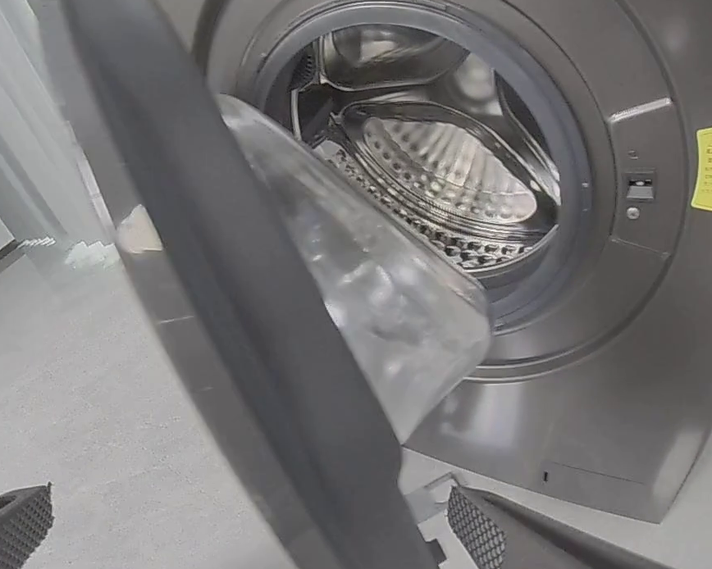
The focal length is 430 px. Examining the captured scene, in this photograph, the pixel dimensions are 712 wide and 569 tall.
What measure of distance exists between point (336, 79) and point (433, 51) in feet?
0.566

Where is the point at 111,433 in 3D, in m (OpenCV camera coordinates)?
(-0.576, 0.373, 0.891)

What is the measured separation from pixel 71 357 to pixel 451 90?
136.9 centimetres

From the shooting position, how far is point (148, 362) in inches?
42.67

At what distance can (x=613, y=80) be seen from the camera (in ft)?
0.772

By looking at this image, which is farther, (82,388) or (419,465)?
(82,388)

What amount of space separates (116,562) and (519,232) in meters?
0.870

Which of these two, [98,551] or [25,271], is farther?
[25,271]

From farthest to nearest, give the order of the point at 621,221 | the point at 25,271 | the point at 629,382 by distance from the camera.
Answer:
1. the point at 25,271
2. the point at 629,382
3. the point at 621,221

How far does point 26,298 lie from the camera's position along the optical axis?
1.854 meters

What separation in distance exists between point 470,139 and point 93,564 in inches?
38.14

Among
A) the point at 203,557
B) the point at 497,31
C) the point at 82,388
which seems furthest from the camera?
the point at 82,388

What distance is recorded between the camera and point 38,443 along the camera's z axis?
904 millimetres

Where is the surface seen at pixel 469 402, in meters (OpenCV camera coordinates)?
(0.137, 0.138, 0.505)

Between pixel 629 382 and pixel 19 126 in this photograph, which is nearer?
pixel 629 382

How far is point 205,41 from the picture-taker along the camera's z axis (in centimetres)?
35.0

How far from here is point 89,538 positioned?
65.1cm

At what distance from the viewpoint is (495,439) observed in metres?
0.523

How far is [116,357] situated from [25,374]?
1.556ft

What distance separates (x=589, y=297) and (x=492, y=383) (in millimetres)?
159

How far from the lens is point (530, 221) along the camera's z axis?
2.081 ft

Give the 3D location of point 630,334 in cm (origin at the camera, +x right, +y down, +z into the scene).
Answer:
(22.6, 4.0, 33.5)

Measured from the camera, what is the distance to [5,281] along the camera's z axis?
89.53 inches
